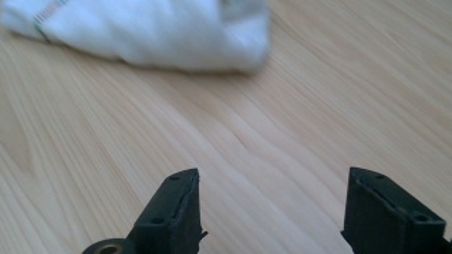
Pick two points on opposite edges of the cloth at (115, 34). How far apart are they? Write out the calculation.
Physical size: about 17.6 cm
Edges: (23, 34), (267, 34)
Size in the image = 267 - 23 = 244 px
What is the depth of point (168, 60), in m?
0.208
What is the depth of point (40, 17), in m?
0.209
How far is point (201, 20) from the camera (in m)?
0.198
